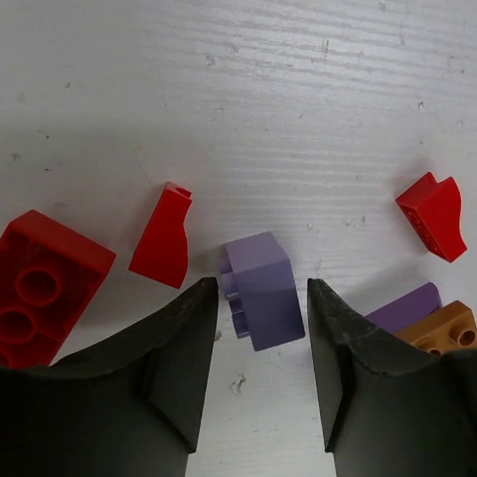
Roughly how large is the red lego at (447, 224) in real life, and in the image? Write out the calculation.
Real size ≈ 3.5 cm
Endpoints: (418, 181), (465, 250)
Size in the image = √((465 − 418)² + (250 − 181)²) = 83 px
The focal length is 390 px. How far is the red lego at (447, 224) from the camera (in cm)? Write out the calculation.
Depth = focal length × real size ÷ size in the image = 390 × 3.5 ÷ 83 = 16.4 cm
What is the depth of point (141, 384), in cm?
6.6
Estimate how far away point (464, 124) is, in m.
0.160
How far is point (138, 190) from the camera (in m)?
0.141
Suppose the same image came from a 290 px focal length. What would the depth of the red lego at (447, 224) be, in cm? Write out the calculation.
Depth = focal length × real size ÷ size in the image = 290 × 3.5 ÷ 83 = 12.2 cm
